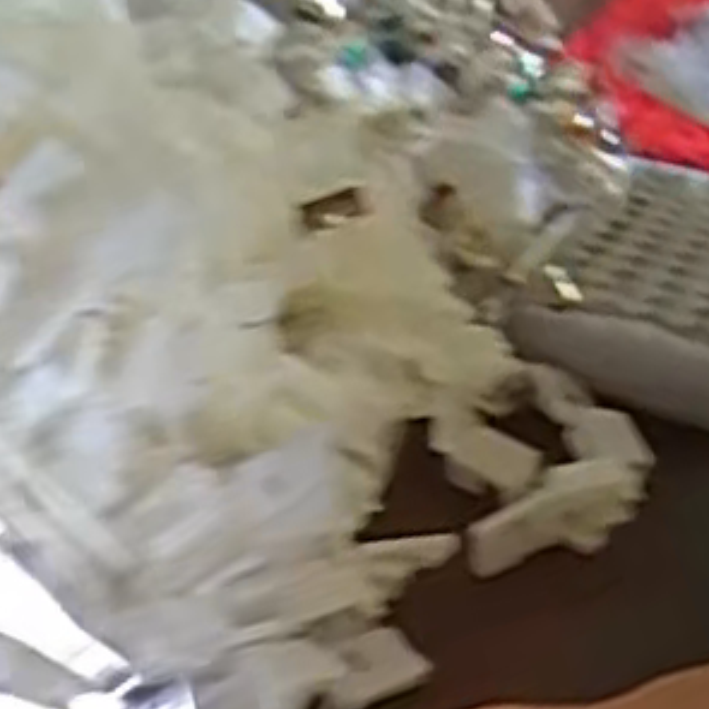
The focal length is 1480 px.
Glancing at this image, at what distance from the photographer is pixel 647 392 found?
1.633 feet

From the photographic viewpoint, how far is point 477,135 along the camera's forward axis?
1.801 ft

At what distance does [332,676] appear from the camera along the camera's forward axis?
38.8cm

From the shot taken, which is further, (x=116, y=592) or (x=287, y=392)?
(x=287, y=392)

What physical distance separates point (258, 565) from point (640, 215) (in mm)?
237

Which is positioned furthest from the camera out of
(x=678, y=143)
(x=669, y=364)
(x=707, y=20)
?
(x=707, y=20)

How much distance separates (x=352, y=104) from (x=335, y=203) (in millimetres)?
82

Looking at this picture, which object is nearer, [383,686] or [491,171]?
[383,686]

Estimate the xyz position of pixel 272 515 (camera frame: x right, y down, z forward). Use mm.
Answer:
(-22, 42, 401)

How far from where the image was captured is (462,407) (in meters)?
0.472

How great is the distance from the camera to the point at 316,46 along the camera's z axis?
0.514m

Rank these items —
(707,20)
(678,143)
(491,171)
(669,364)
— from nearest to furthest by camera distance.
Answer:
(669,364) < (491,171) < (678,143) < (707,20)

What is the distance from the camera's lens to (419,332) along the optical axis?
0.465m

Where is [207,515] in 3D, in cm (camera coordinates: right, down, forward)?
(-3.8, 4.1, 39.0)

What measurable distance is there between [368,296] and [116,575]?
0.120 meters

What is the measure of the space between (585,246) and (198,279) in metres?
0.178

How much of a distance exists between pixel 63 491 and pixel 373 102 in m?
0.196

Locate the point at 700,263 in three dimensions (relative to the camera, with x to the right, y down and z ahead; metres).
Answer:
(0.124, -0.032, 0.524)

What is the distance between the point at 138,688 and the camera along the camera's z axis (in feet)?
1.225

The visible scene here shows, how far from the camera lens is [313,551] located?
1.335 ft

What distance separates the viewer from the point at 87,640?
14.74 inches

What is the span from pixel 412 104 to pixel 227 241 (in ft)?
0.424
